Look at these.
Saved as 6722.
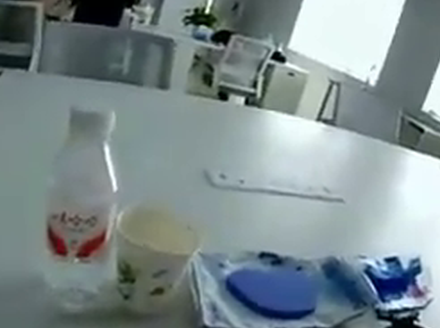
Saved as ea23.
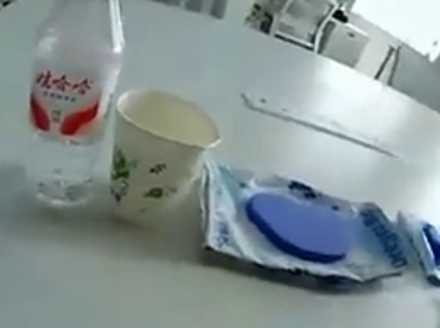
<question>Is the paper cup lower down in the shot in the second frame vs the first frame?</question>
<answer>no</answer>
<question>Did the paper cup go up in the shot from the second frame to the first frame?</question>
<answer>no</answer>
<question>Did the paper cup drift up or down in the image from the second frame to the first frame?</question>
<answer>down</answer>
